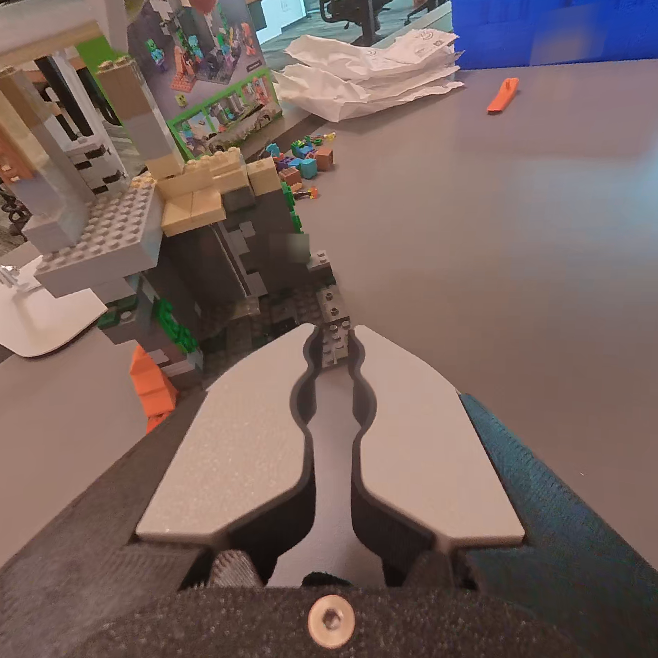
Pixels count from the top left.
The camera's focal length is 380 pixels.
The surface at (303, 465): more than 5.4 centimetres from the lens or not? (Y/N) Y
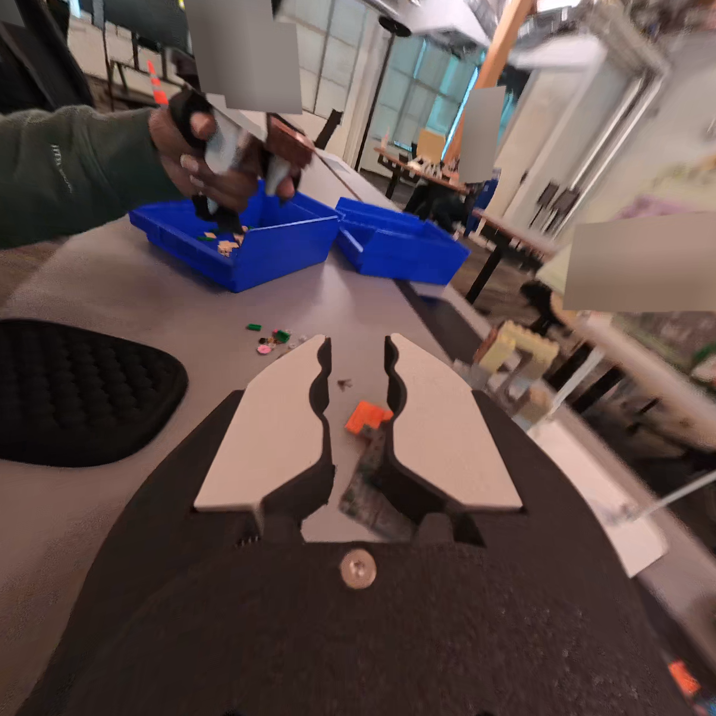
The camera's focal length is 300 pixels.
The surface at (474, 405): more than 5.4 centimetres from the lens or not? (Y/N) Y
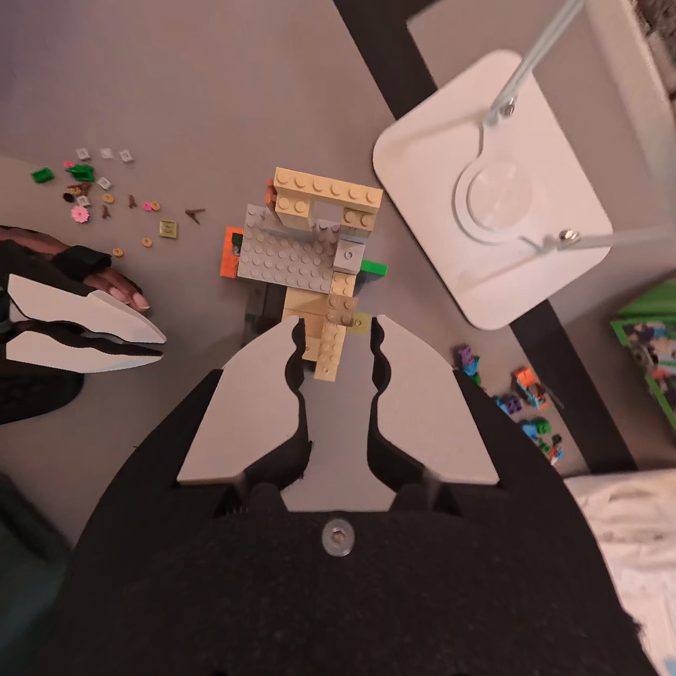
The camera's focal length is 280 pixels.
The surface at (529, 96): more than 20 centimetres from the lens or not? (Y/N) Y
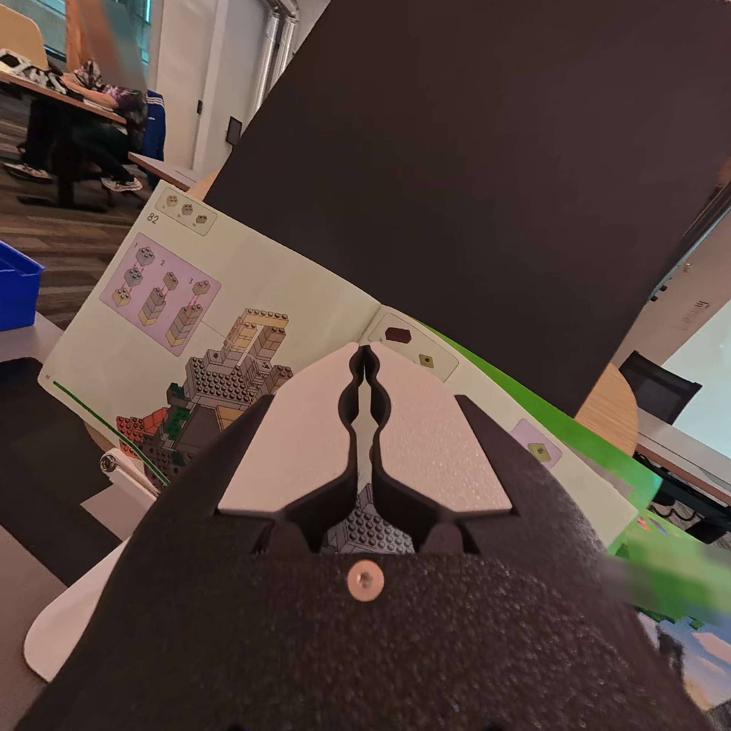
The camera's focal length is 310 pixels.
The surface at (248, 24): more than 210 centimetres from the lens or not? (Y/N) Y
